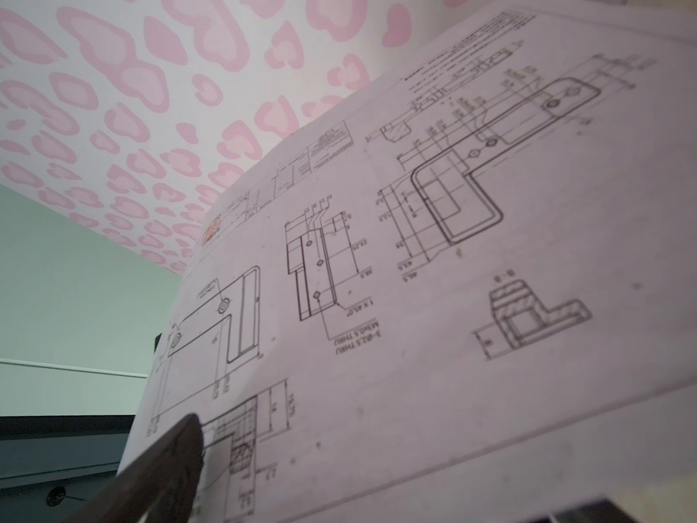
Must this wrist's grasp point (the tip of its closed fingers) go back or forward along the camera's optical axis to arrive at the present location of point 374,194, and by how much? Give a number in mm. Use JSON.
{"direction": "forward", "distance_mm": 34}

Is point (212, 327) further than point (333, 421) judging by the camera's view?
Yes

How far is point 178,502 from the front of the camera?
0.080 meters

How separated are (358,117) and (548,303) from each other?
0.149 metres

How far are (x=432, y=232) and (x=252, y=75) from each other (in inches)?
13.30

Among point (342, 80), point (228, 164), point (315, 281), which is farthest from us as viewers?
point (228, 164)

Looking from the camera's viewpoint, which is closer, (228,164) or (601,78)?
(601,78)

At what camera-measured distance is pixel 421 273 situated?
9.4 cm

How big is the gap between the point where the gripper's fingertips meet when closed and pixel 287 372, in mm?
25

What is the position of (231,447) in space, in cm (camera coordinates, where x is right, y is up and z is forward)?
(-3.9, -5.8, 9.6)

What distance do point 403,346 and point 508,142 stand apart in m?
0.076

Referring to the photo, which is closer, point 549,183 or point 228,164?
point 549,183

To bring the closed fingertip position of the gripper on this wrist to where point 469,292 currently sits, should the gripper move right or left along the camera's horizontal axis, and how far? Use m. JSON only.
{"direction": "right", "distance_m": 0.037}

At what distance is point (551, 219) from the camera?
0.080 meters

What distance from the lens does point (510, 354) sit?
70 mm

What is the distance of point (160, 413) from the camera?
0.127 metres

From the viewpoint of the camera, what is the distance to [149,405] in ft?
0.439

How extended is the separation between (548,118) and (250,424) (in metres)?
0.139

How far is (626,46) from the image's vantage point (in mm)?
98

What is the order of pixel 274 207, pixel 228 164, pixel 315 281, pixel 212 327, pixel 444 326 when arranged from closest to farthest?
pixel 444 326 → pixel 315 281 → pixel 212 327 → pixel 274 207 → pixel 228 164

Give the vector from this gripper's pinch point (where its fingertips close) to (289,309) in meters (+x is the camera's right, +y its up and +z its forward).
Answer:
(-0.021, 0.033, 0.024)

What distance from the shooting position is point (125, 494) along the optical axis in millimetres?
62

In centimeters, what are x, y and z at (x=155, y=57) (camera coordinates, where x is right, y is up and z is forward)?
(-21.6, 21.3, 32.3)

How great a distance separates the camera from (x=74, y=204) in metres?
0.577

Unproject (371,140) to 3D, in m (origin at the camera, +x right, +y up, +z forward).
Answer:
(0.012, 0.060, 0.155)

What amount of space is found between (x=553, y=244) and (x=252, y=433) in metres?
0.104

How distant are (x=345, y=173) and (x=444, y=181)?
0.058 metres
